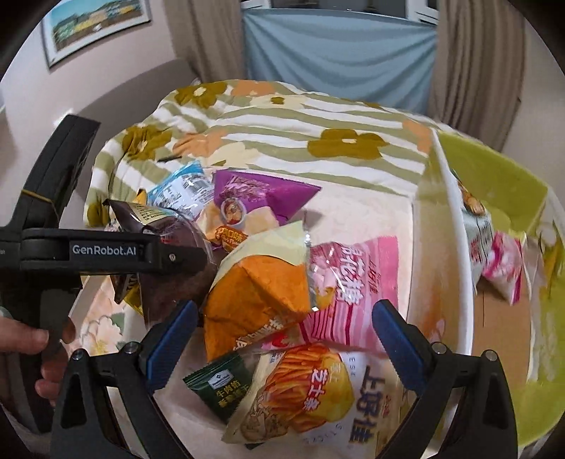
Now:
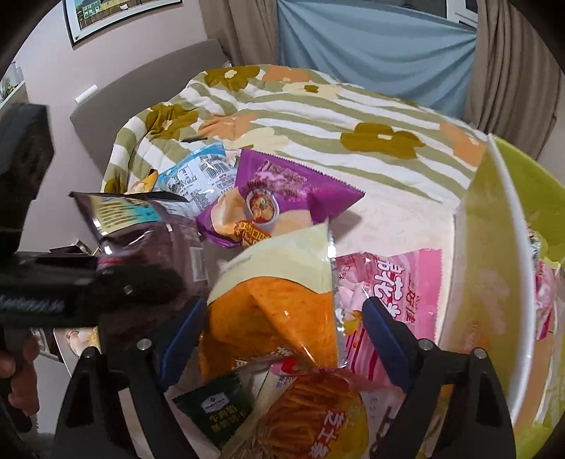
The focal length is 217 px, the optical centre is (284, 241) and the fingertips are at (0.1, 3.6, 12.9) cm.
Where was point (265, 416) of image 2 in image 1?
[263, 386]
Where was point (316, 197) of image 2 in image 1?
[276, 196]
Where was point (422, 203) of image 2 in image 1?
[381, 197]
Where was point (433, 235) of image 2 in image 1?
[392, 224]
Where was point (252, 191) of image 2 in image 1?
[224, 200]
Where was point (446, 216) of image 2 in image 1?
[404, 206]
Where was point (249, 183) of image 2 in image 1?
[220, 194]
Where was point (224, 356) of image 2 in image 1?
[226, 335]
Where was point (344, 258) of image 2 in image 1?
[314, 248]
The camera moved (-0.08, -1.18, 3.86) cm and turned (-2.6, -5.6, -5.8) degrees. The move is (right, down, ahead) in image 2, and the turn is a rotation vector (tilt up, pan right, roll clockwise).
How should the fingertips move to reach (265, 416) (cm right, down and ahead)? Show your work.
In image 1: (263, 386)
Lens distortion: too large to triangulate
Depth by eye ≈ 11.2 cm
Right of the camera ≈ -1.4 cm
Down from the camera ≈ 12.0 cm
Offset = (right, down, depth) - fingertips = (-1.4, 12.0, 11.2) - (0.1, 3.6, 12.9) = (-1.5, 8.4, -1.7) cm
Would the fingertips close on that exact spot? no
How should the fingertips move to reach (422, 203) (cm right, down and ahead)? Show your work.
In image 1: (381, 197)
Lens distortion: too large to triangulate
Depth by eye ≈ 24.0 cm
Right of the camera ≈ 18.0 cm
Down from the camera ≈ -5.0 cm
Offset = (right, down, depth) - fingertips = (18.0, -5.0, 24.0) - (0.1, 3.6, 12.9) = (17.9, -8.6, 11.1) cm
Would the fingertips close on that exact spot? no
